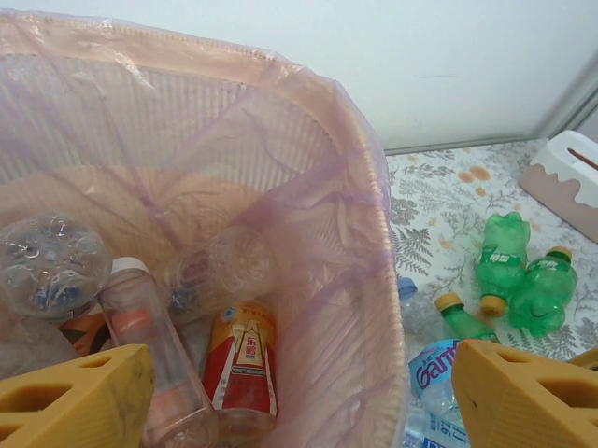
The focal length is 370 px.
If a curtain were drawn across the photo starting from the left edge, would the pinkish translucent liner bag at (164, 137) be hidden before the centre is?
yes
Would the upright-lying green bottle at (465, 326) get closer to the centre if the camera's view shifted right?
yes
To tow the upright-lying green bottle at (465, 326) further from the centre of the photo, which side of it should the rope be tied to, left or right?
right
